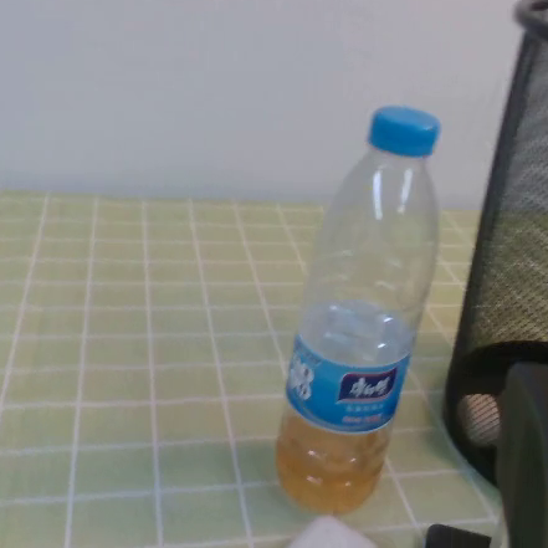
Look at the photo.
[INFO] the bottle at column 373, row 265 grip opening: 5.8 centimeters.
